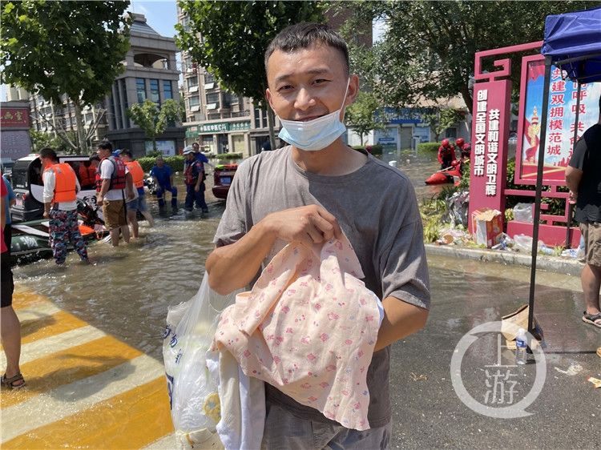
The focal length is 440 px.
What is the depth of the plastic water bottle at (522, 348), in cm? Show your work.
Endpoints: (521, 328), (521, 364)
Actual size ≈ 30.2 cm
Apparent size = 364 − 328 = 36 px
Depth = focal length × actual size ÷ apparent size = 440 × 30.2 ÷ 36 = 369.1 cm
